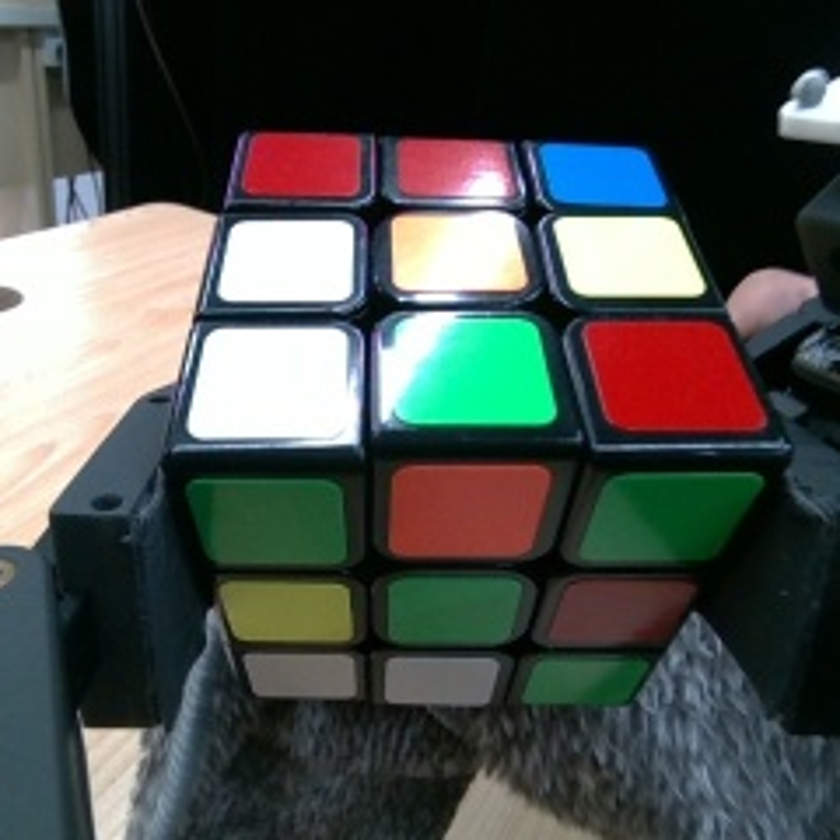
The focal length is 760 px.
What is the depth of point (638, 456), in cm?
7.4
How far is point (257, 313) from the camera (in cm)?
8.5
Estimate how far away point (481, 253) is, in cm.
9.1
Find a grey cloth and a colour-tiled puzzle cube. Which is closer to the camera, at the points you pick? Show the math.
Grey cloth: pixel (677, 764), depth ≈ 12.6 cm
Colour-tiled puzzle cube: pixel (474, 460), depth ≈ 7.4 cm
Compare the depths: 7.4 < 12.6
Answer: colour-tiled puzzle cube
